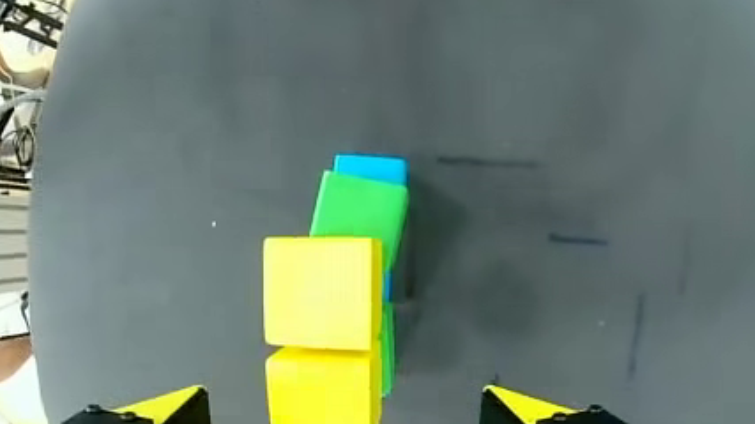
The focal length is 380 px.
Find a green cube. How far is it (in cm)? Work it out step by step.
Position in the image: (352, 207)
Opposite edges: (316, 210), (402, 229)
Size in pixels = √((402 - 316)² + (229 - 210)²) = 88 px
Actual size ≈ 3.0 cm
Distance from the camera = focal length × actual size / size in pixels = 380 × 3.0 / 88 = 13.0 cm
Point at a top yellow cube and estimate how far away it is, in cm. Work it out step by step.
Position in the image: (320, 278)
Opposite edges: (264, 294), (381, 294)
Size in pixels = 381 - 264 = 117 px
Actual size ≈ 3.2 cm
Distance from the camera = focal length × actual size / size in pixels = 380 × 3.2 / 117 = 10.4 cm
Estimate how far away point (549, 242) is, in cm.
16.8
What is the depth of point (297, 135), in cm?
18.8
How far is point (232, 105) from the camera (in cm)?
19.5
